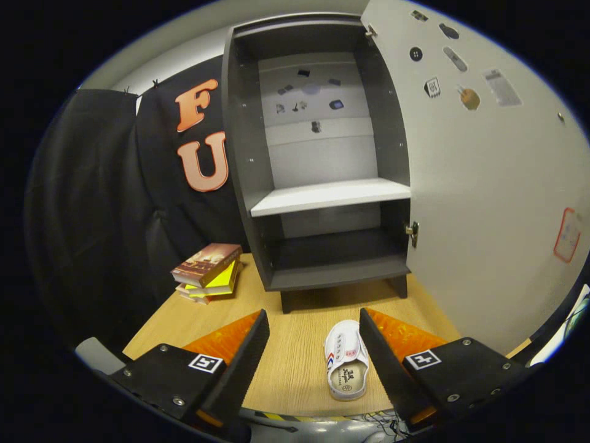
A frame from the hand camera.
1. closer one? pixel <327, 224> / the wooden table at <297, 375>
The wooden table at <297, 375> is in front.
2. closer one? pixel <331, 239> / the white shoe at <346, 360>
The white shoe at <346, 360> is in front.
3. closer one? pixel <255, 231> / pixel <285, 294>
Pixel <255, 231> is in front.
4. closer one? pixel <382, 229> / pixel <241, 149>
Pixel <241, 149> is in front.
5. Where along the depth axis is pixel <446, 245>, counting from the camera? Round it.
Somewhere near 24 cm.
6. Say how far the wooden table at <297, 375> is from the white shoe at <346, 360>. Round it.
About 11 cm, straight-line.
